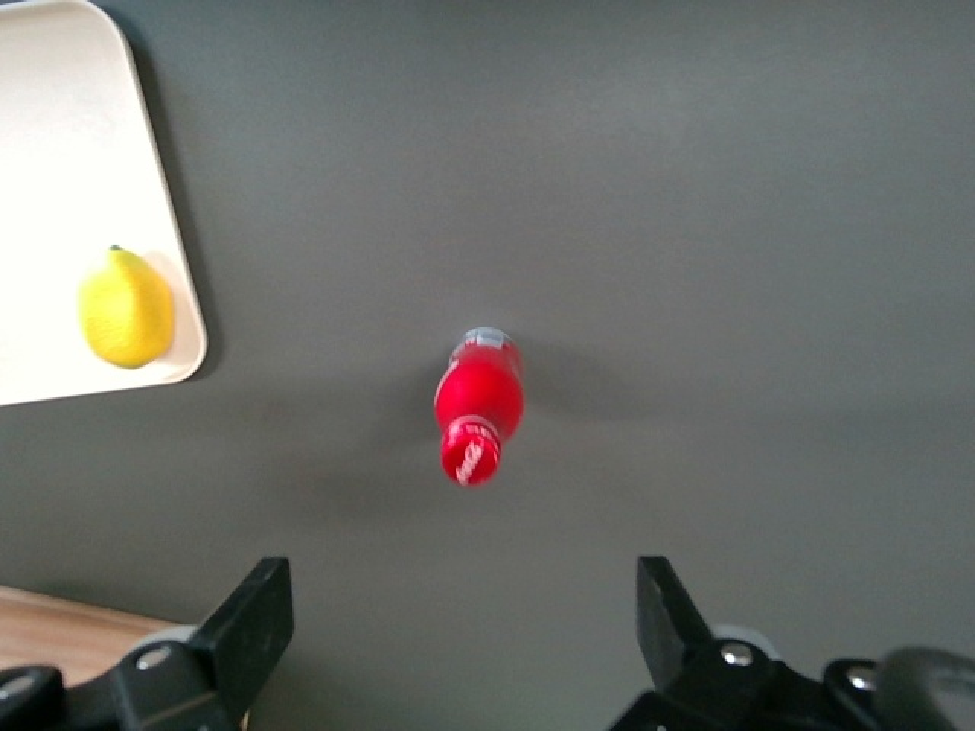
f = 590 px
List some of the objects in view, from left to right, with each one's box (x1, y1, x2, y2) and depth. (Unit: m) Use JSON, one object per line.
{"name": "white tray", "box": [0, 0, 207, 405], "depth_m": 0.401}
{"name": "wooden board", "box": [0, 586, 174, 687], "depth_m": 0.475}
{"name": "yellow lemon", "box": [79, 247, 174, 369], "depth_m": 0.387}
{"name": "red bottle", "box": [434, 327, 524, 486], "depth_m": 0.296}

